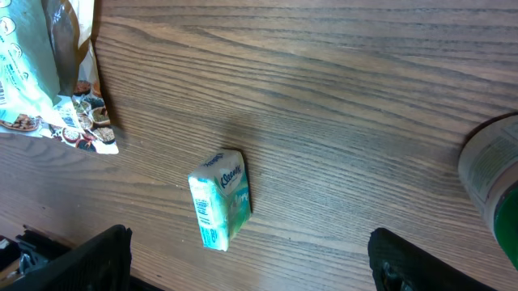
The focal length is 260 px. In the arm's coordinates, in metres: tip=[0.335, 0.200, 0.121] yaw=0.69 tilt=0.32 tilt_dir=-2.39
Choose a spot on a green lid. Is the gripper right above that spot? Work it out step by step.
Green lid: at (506, 215)
Going straight down, the gripper lands at: (309, 122)
Error right in the image ~ 0.102 m
Error up in the image ~ -0.008 m
Image right, in the arm's axes = (cos(yaw), sin(yaw)) = (cos(0.69), sin(0.69)) = (0.771, 0.637)
Image up, in the arm's axes = (-sin(yaw), cos(yaw)) = (-0.637, 0.771)
Move = error right * image right + error up * image up = 0.102 * (0.771, 0.637) + (-0.008) * (-0.637, 0.771) = (0.084, 0.059) m
New position = tip + move = (0.335, 0.200) + (0.084, 0.059) = (0.419, 0.259) m
Length of the move = sqrt(0.084**2 + 0.059**2) = 0.103 m
Lined up (within 0.02 m)? 0.103 >= 0.02, so no
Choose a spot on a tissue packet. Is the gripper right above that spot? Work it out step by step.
Tissue packet: at (218, 182)
Going straight down, the gripper lands at: (309, 122)
Error right in the image ~ -0.059 m
Error up in the image ~ -0.041 m
Image right, in the arm's axes = (cos(yaw), sin(yaw)) = (cos(0.69), sin(0.69)) = (0.771, 0.637)
Image up, in the arm's axes = (-sin(yaw), cos(yaw)) = (-0.637, 0.771)
Move = error right * image right + error up * image up = -0.059 * (0.771, 0.637) + (-0.041) * (-0.637, 0.771) = (-0.019, -0.069) m
New position = tip + move = (0.335, 0.200) + (-0.019, -0.069) = (0.316, 0.131) m
Length of the move = sqrt((-0.019)**2 + (-0.069)**2) = 0.072 m
Lined up (within 0.02 m)? 0.072 >= 0.02, so no
